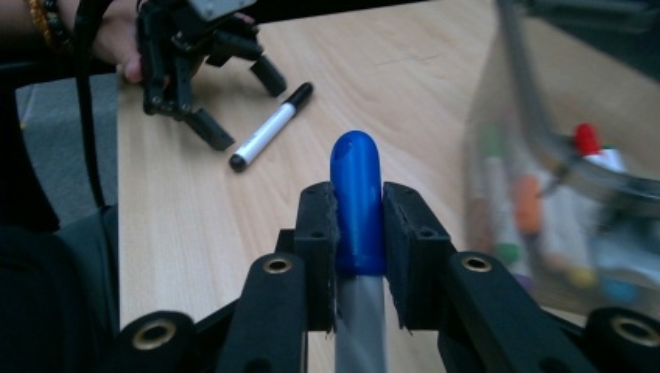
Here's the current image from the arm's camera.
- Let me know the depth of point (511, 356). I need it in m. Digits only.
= 0.047
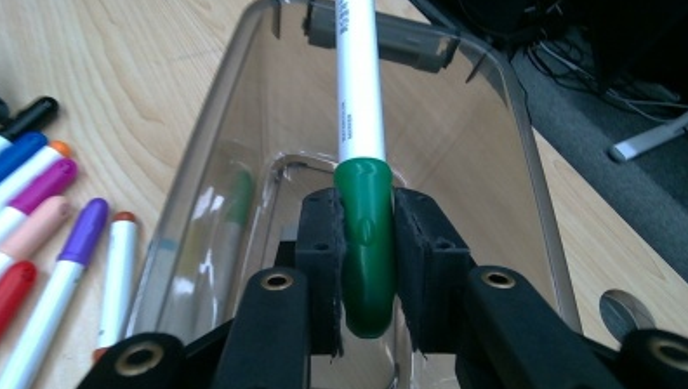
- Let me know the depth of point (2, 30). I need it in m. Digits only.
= 0.322
